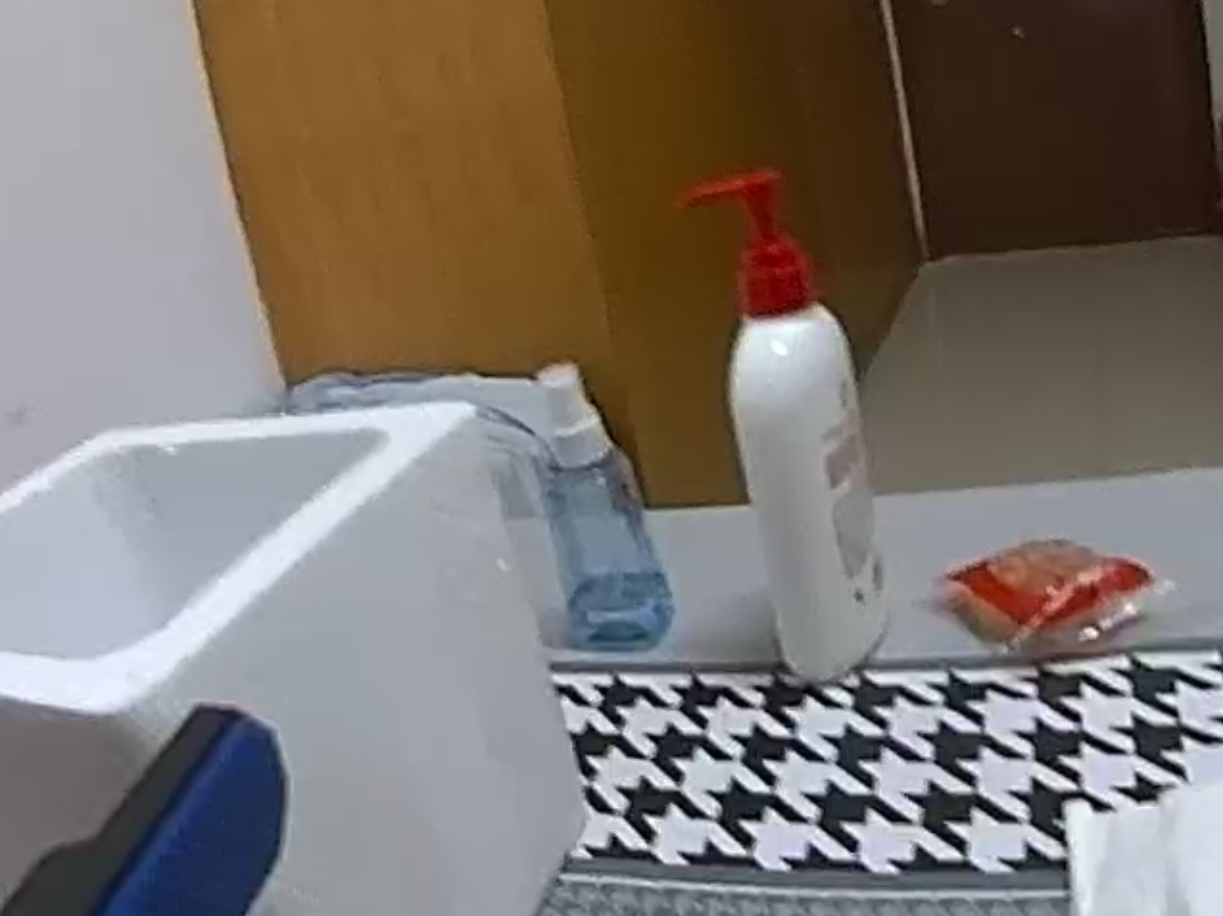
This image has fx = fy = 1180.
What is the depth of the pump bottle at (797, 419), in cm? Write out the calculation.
Real size ≈ 20.2 cm
Opposite edges: (746, 173), (851, 674)
Size in pixels = √((851 − 746)² + (674 − 173)²) = 512 px
Depth = focal length × real size / size in pixels = 1180 × 20.2 / 512 = 46.6 cm
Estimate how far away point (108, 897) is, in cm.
7.6
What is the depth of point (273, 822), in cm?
10.4
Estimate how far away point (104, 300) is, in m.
1.407
